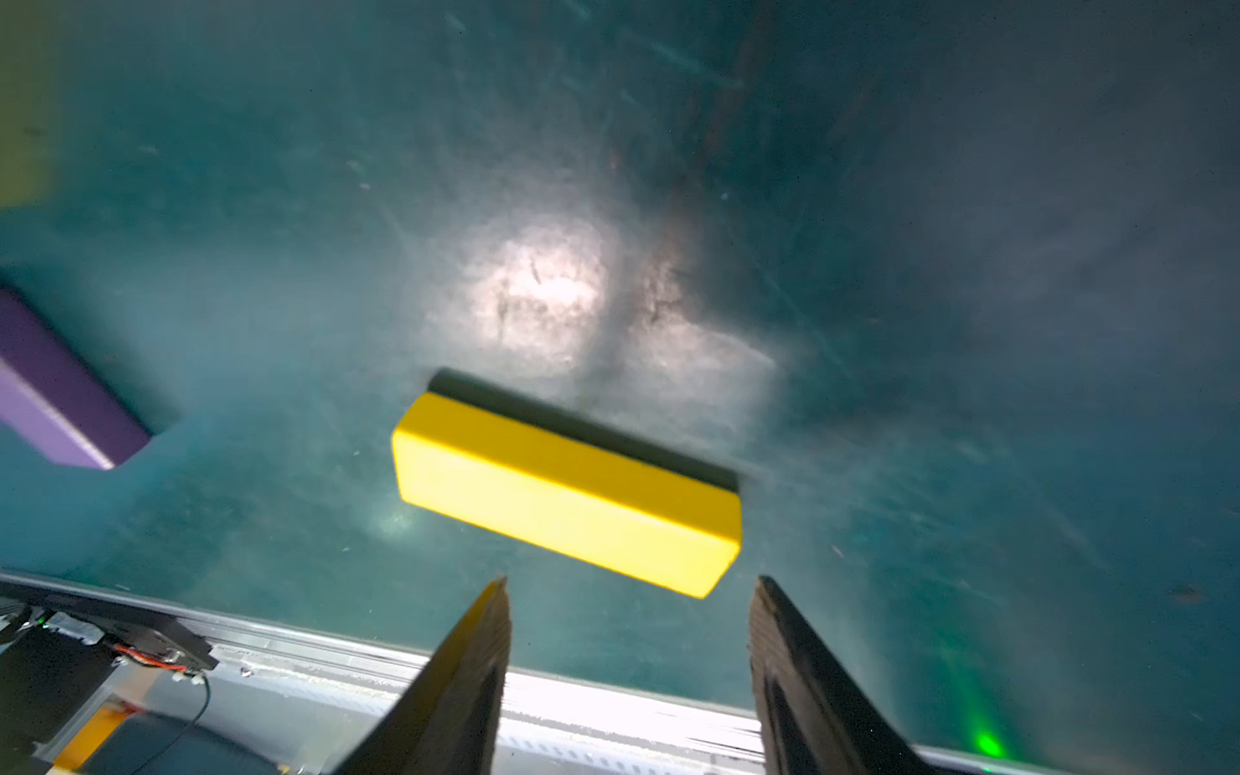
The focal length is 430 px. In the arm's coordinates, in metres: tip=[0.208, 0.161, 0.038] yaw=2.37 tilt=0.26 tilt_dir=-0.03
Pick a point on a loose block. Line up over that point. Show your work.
Loose block: pixel (563, 495)
Going straight down, the gripper lands at: (635, 539)
Error right in the image ≈ -0.019 m
Error up in the image ≈ 0.011 m
Image right, in the arm's axes = (cos(yaw), sin(yaw)) = (cos(2.37), sin(2.37)) = (-0.717, 0.697)
Image up, in the arm's axes = (-sin(yaw), cos(yaw)) = (-0.697, -0.717)
Move = error right × image right + error up × image up = -0.019 × (-0.717, 0.697) + 0.011 × (-0.697, -0.717) = (0.006, -0.021) m
New position = tip + move = (0.208, 0.161) + (0.006, -0.021) = (0.214, 0.140) m
Length of the move = √(0.006² + (-0.021)²) = 0.022 m
Already lined up (within 0.02 m)? 0.022 ≥ 0.02, so no
